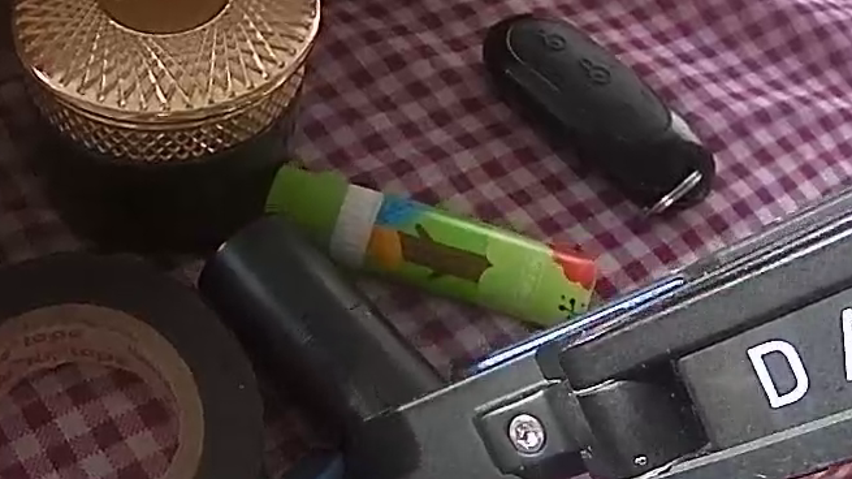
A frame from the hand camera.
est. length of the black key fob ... 59 millimeters
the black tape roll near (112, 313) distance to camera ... 150 millimeters
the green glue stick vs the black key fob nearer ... the green glue stick
